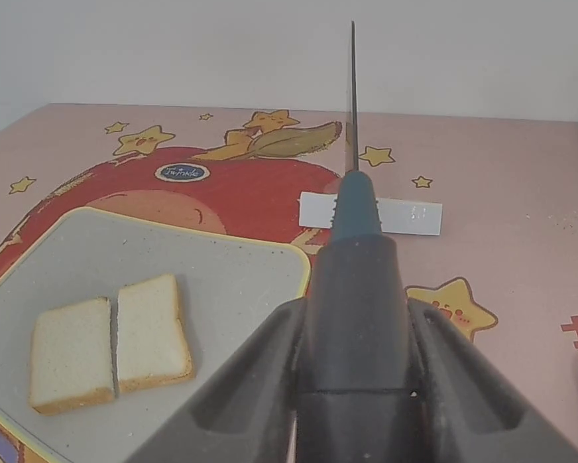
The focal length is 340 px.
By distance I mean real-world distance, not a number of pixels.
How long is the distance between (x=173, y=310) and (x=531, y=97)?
0.471 metres

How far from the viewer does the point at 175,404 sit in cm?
19.9

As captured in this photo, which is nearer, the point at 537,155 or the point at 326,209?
the point at 326,209

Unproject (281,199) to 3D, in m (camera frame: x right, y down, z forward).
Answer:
(-0.007, -0.029, 0.329)

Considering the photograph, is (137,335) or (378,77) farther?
(378,77)

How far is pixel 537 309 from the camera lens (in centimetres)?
20.3

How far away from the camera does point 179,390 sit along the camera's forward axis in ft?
0.673

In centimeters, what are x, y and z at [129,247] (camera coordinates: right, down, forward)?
(-13.6, 1.8, 29.7)

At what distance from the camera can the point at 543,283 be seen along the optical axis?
215 mm

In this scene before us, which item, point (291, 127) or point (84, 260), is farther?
point (291, 127)

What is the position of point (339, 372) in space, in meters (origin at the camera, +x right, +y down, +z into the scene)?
(0.010, 0.029, 0.072)

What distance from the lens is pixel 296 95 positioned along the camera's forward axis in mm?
456

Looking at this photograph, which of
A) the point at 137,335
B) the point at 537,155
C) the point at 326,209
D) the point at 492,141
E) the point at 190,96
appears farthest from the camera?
the point at 190,96

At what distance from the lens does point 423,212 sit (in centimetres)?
25.8

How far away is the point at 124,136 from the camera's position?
18.13 inches

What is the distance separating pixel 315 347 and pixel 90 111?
62.6cm

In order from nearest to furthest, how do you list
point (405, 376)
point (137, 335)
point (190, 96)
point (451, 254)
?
point (405, 376), point (137, 335), point (451, 254), point (190, 96)

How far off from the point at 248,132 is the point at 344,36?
17.6 cm

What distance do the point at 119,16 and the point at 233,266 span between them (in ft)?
1.456

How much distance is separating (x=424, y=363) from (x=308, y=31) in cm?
42.3

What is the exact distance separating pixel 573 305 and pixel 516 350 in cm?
6.0

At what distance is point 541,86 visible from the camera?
34.7cm

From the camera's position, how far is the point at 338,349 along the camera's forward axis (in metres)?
0.074
